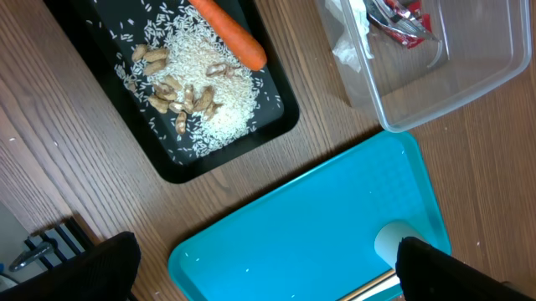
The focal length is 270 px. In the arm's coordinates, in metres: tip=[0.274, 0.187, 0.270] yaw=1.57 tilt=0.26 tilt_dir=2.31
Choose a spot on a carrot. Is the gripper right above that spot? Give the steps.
Carrot: pixel (243, 44)
Where the gripper would land: (227, 120)
Error right in the image: about 0.019 m
Error up in the image: about 0.089 m
Image right, in the arm's axes = (cos(yaw), sin(yaw)) = (cos(1.57), sin(1.57)) = (0.001, 1.000)
Image up, in the arm's axes = (-sin(yaw), cos(yaw)) = (-1.000, 0.001)
Move = error right * image right + error up * image up = 0.019 * (0.001, 1.000) + 0.089 * (-1.000, 0.001) = (-0.089, 0.019) m
Goal = tip + move = (0.274, 0.187) + (-0.089, 0.019) = (0.185, 0.206) m
Distance to move = sqrt((-0.089)^2 + 0.019^2) = 0.091 m
Lined up (within 0.02 m)? 0.091 >= 0.02, so no
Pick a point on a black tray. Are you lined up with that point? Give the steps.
Black tray: pixel (177, 165)
Where the gripper would land: (227, 120)
Error right in the image: about -0.067 m
Error up in the image: about -0.061 m
Image right, in the arm's axes = (cos(yaw), sin(yaw)) = (cos(1.57), sin(1.57)) = (0.001, 1.000)
Image up, in the arm's axes = (-sin(yaw), cos(yaw)) = (-1.000, 0.001)
Move = error right * image right + error up * image up = -0.067 * (0.001, 1.000) + (-0.061) * (-1.000, 0.001) = (0.061, -0.067) m
Goal = tip + move = (0.274, 0.187) + (0.061, -0.067) = (0.335, 0.120) m
Distance to move = sqrt(0.061^2 + (-0.067)^2) = 0.091 m
Lined up (within 0.02 m)? 0.091 >= 0.02, so no
